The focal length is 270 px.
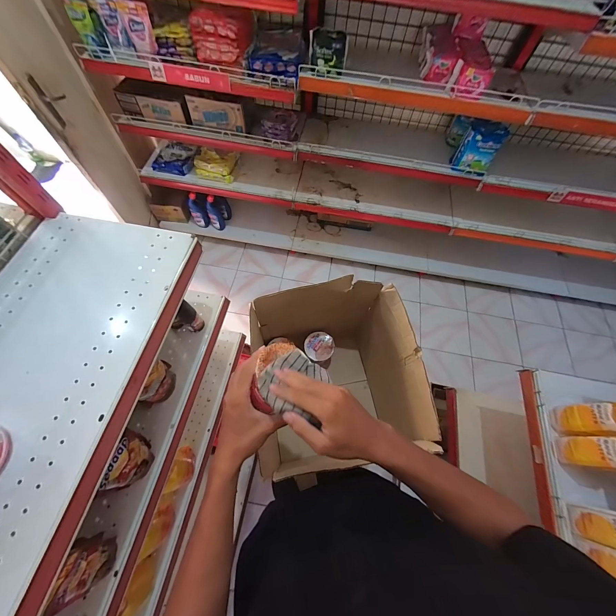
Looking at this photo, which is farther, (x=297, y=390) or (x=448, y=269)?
(x=448, y=269)

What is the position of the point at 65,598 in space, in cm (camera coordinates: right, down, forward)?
(-36.5, 43.6, 40.8)

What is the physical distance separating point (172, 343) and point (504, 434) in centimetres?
109.4

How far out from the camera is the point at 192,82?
1051 millimetres

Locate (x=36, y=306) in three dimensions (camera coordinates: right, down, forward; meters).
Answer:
(-0.439, -0.002, 0.439)

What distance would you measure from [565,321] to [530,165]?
951mm

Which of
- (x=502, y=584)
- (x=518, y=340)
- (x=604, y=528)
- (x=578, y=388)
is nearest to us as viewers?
(x=502, y=584)

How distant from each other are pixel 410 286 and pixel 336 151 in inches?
36.83

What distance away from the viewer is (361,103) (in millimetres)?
1343

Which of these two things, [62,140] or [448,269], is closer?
[62,140]

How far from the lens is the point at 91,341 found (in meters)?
0.42

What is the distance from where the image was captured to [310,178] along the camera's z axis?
153.6cm

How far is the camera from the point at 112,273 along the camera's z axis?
475mm

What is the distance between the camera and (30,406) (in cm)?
37.1

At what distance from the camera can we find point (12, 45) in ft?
2.73

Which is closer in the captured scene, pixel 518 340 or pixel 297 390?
pixel 297 390

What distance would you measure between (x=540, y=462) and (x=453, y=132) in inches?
53.41

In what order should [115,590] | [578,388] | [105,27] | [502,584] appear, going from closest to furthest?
[502,584]
[115,590]
[578,388]
[105,27]

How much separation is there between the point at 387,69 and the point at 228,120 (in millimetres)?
732

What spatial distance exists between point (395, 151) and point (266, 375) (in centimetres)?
158.9

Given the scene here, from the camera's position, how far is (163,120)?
1.26 m

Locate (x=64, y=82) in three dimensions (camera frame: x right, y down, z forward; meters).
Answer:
(-0.932, -0.864, 1.039)

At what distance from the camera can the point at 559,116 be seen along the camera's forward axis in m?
0.96
